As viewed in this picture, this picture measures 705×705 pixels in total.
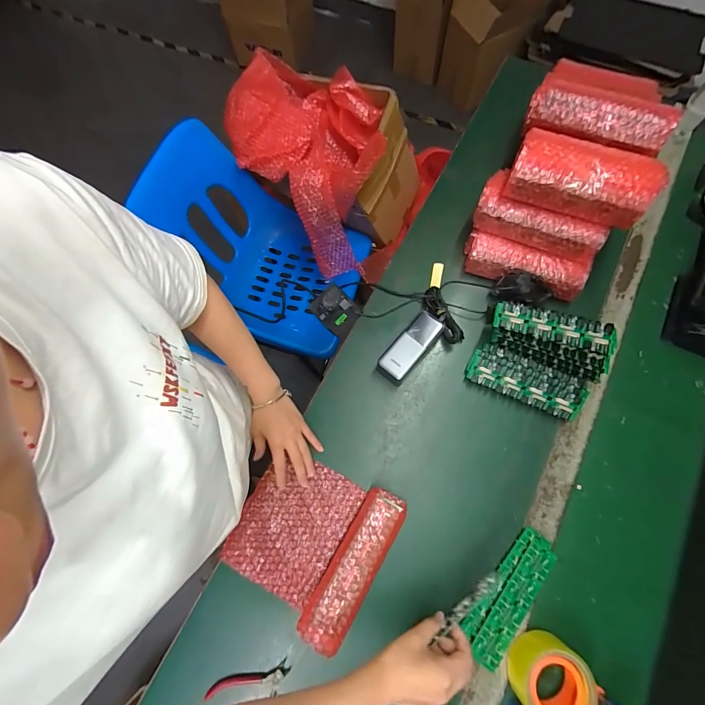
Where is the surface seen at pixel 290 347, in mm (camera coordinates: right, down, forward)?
(-173, -13, 965)

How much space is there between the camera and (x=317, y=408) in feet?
2.02

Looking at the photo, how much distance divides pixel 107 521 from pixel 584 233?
0.70 m

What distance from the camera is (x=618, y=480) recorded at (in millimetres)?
575

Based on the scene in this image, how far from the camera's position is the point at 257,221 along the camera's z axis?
1.05 m

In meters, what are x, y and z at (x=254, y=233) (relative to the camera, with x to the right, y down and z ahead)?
(-0.302, -0.367, 1.058)

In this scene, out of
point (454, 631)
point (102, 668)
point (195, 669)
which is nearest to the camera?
point (102, 668)

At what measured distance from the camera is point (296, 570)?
53.3cm

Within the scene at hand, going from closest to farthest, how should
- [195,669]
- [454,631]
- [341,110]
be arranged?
[454,631], [195,669], [341,110]

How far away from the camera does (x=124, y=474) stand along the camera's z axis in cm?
24.4

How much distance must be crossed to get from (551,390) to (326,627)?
0.48 meters

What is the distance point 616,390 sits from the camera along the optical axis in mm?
609

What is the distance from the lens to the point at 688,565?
0.54 m

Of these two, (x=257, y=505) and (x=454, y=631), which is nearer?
(x=454, y=631)

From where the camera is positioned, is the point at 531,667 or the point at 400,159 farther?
the point at 400,159

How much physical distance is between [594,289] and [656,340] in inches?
5.72

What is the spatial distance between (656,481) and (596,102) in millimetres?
625

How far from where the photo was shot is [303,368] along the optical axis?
1.11m

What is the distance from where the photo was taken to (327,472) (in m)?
0.58

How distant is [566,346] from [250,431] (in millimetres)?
532

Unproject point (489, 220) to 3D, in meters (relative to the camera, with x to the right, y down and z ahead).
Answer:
(0.240, -0.232, 0.605)

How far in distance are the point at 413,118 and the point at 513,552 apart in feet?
6.80

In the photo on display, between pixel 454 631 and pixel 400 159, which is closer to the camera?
pixel 454 631
